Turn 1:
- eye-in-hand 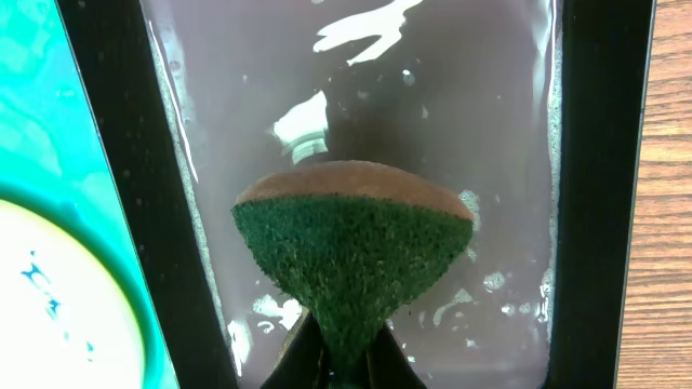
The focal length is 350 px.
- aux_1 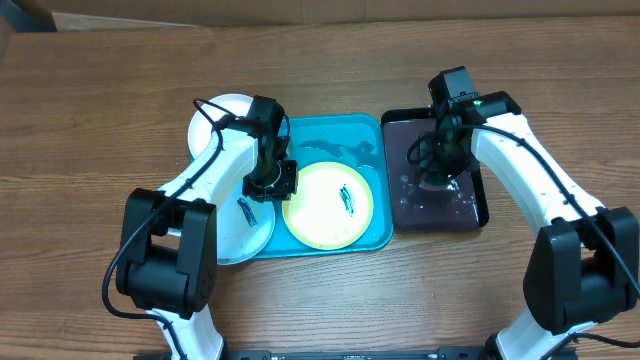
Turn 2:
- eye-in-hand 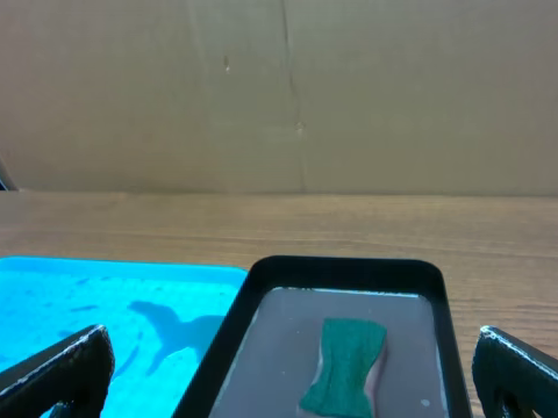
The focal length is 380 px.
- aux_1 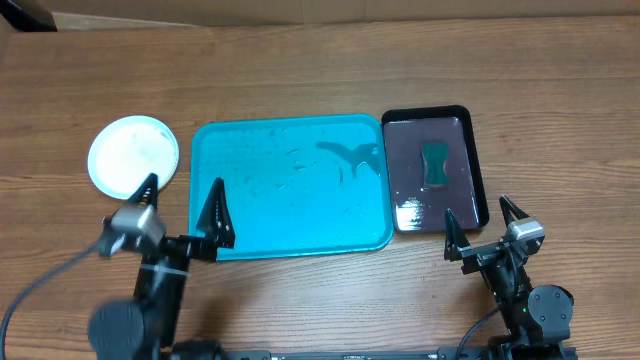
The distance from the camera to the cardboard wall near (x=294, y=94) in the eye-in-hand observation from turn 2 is 58cm.
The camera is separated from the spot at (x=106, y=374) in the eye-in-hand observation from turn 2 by 10cm.
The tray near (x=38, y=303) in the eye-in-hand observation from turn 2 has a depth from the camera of 45cm.
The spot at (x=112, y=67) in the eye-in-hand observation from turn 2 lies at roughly 66cm from the camera.
